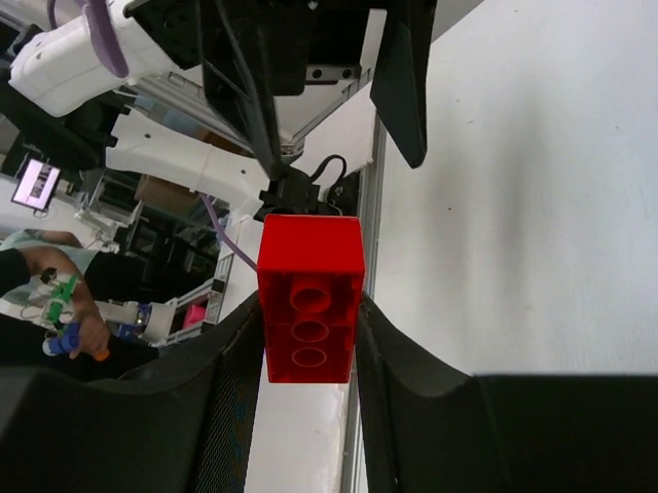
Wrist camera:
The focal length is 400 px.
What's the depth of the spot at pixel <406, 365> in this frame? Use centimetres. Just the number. 8.0
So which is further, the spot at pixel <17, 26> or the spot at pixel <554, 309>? spot at pixel <17, 26>
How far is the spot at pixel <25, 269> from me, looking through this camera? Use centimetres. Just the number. 101.1
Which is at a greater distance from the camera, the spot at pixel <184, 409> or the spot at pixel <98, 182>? spot at pixel <98, 182>
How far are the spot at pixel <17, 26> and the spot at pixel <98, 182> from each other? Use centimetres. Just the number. 264.1
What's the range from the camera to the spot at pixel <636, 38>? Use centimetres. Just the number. 35.7
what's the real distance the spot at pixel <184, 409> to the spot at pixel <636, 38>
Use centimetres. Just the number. 47.1
